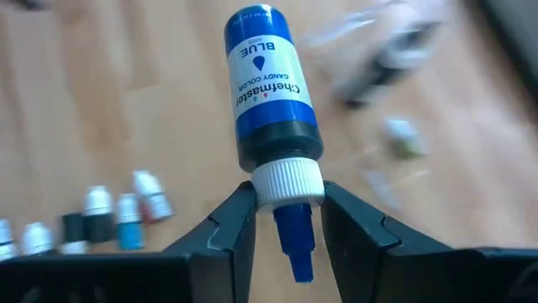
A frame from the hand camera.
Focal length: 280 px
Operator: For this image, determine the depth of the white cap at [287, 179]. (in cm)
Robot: 9.5 cm
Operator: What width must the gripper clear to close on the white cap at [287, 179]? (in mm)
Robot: 16 mm
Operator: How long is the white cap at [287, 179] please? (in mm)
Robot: 24 mm
